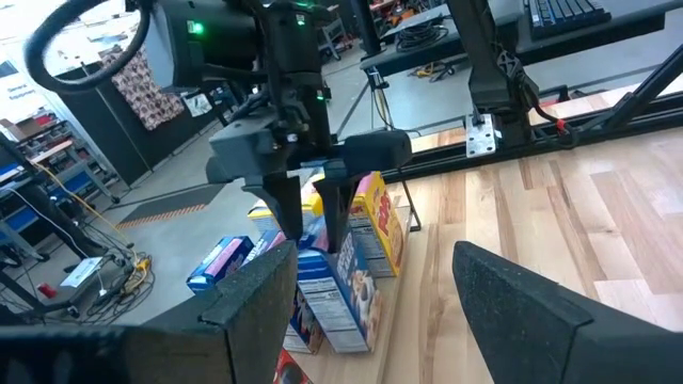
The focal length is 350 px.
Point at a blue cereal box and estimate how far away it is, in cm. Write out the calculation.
Pixel: (224, 260)
Edges: (192, 290), (246, 237)
Apparent size = √((246 − 192)² + (290 − 237)²) = 76 px
True size ≈ 7.8 cm
Depth = focal length × true size / apparent size = 350 × 7.8 / 76 = 35.9 cm
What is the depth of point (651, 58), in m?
2.438
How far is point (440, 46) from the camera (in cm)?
95.8
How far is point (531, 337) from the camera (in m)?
0.068
